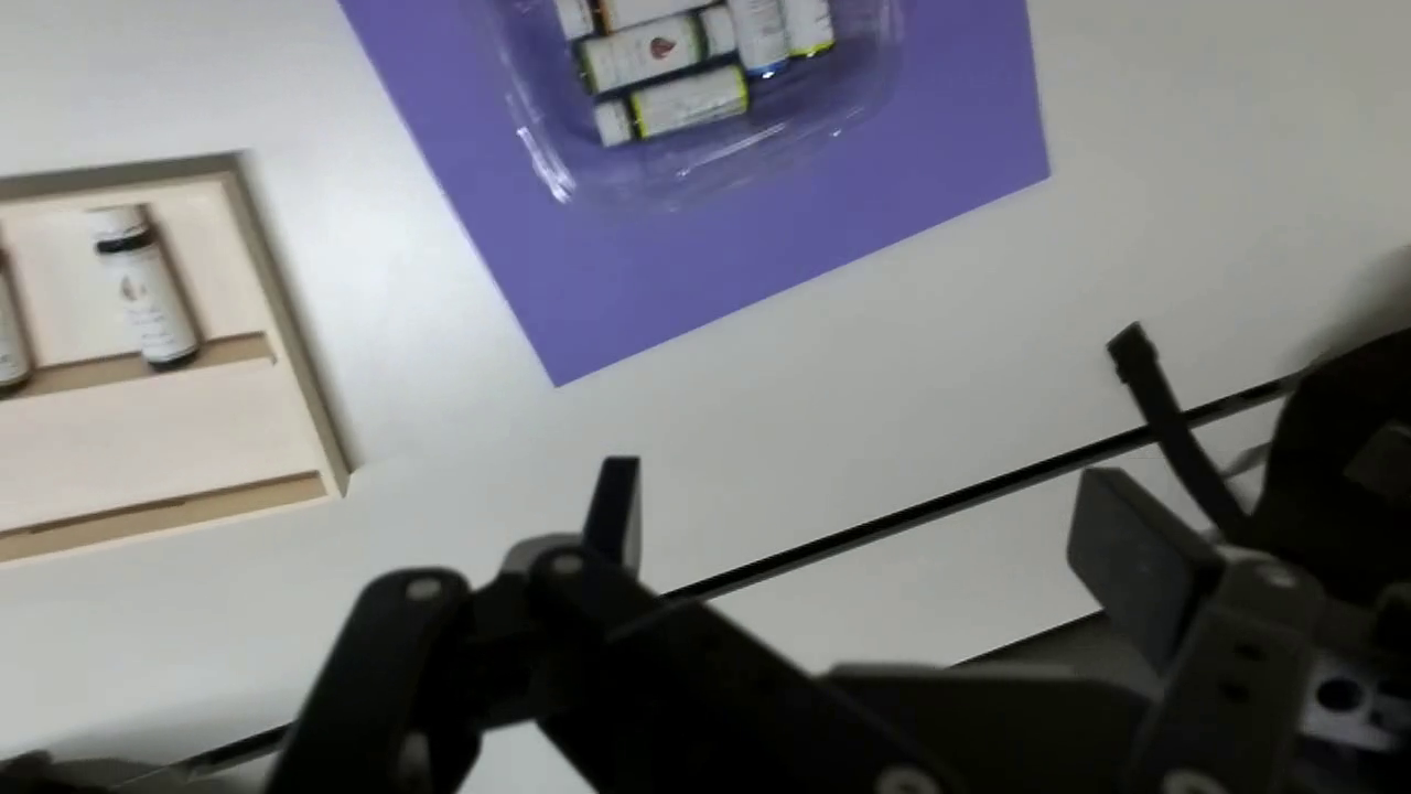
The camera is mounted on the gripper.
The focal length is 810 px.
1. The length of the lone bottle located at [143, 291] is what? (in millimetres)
~81 millimetres
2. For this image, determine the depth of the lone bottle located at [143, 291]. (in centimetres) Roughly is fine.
~39 centimetres
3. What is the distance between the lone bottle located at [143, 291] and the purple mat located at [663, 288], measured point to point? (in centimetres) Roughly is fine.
~26 centimetres
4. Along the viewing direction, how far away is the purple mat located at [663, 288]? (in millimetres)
~472 millimetres
